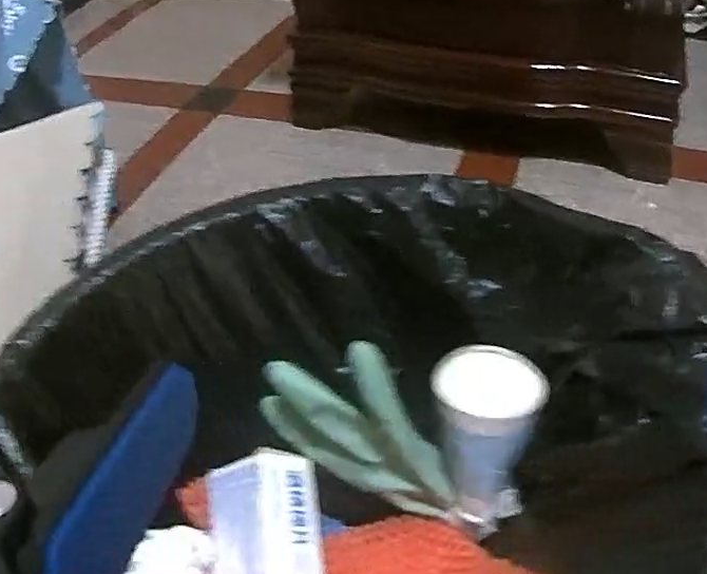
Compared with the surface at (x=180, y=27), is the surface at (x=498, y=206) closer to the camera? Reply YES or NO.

YES

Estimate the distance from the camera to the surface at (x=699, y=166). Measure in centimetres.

112.7

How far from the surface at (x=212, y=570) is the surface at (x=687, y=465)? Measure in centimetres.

23.5

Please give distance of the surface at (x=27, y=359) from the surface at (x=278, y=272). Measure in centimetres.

14.8

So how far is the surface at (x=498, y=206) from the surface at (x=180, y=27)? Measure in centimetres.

187.3

